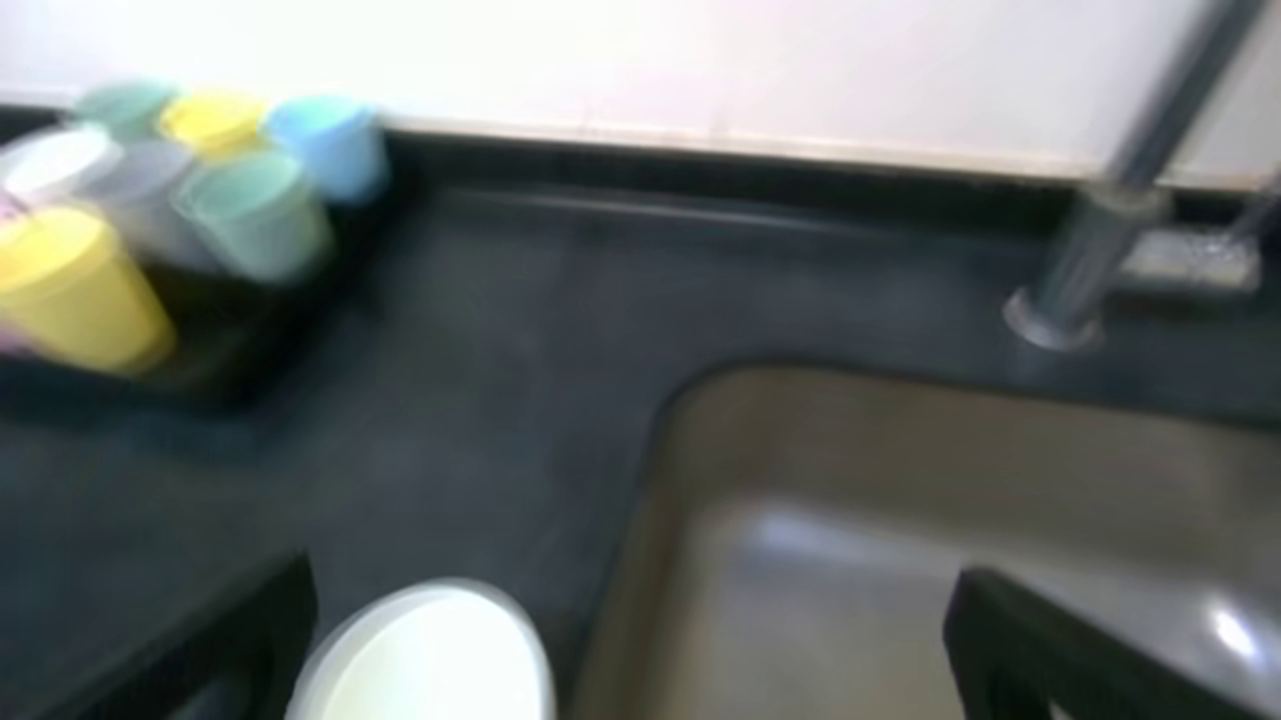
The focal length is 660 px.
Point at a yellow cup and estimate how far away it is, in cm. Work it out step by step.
Pixel: (211, 119)
Opposite edges: (159, 126), (259, 126)
Size in pixels = 259 − 159 = 100 px
Physical size ≈ 7.1 cm
Distance from the camera = focal length × physical size ÷ size in pixels = 660 × 7.1 ÷ 100 = 46.9 cm
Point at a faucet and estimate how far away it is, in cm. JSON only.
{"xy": [1051, 309], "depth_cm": 36.9}
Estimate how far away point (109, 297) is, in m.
0.394
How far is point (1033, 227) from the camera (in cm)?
43.3
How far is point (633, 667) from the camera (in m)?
0.297
